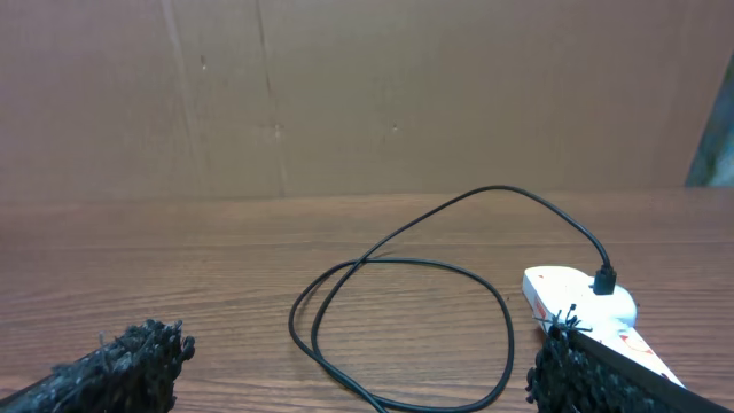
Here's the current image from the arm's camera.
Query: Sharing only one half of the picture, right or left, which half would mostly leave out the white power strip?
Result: left
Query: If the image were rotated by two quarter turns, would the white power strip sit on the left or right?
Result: left
